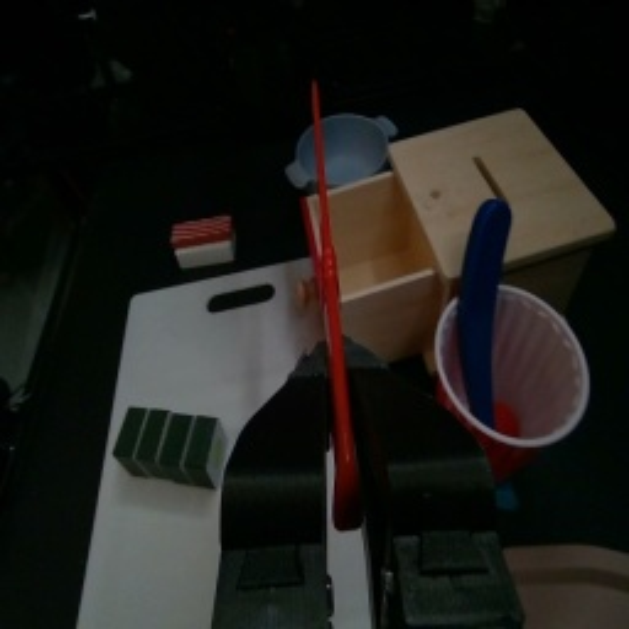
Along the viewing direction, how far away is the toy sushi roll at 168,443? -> 0.334 m
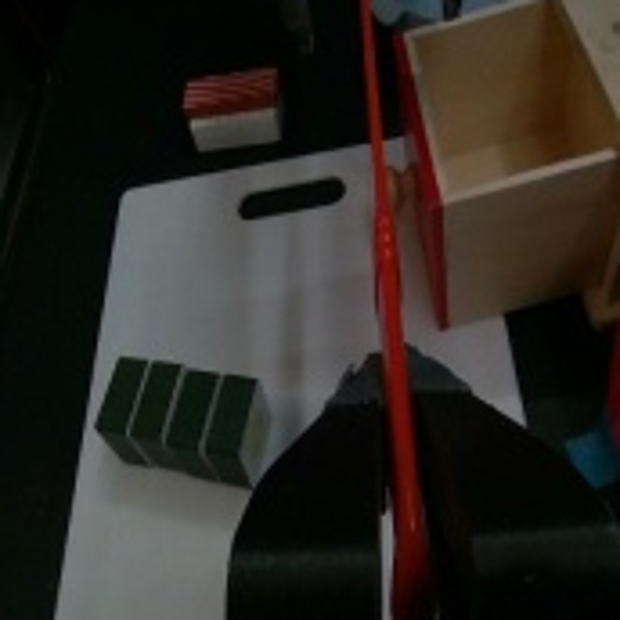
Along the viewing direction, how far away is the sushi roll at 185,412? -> 0.323 m
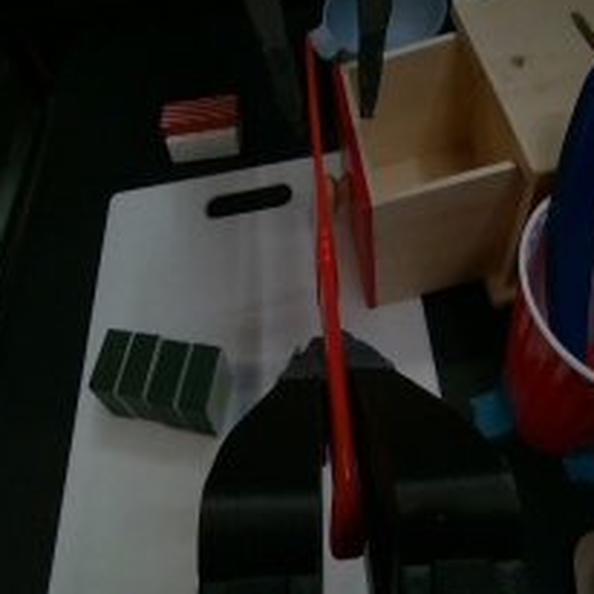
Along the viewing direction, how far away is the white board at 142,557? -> 0.296 m
